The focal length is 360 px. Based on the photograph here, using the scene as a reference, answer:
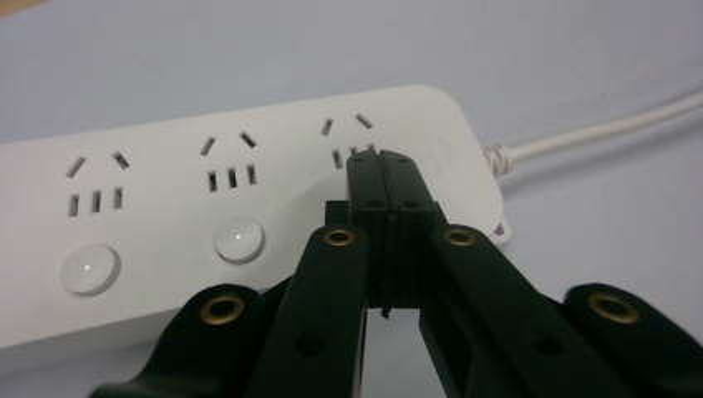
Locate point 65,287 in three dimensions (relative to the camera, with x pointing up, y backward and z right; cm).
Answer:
(-2.5, -9.9, -7.9)

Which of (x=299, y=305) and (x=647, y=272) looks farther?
(x=647, y=272)

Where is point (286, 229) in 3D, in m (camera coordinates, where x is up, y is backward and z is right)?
(-0.010, -0.112, -0.020)

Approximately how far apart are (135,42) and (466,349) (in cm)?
22.2

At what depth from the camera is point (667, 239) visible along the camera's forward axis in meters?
0.154

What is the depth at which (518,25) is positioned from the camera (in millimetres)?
216

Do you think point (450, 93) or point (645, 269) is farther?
point (450, 93)

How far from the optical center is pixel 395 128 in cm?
13.3

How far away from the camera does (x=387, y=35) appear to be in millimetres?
206

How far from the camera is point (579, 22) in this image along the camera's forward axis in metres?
0.220

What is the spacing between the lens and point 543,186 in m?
0.163

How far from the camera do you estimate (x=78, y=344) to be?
0.102 m

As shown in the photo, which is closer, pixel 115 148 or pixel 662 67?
pixel 115 148

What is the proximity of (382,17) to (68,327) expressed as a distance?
0.685 feet

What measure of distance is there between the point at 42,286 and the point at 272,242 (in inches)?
2.51

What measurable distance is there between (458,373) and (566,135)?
0.409ft

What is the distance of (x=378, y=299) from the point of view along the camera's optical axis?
89 mm
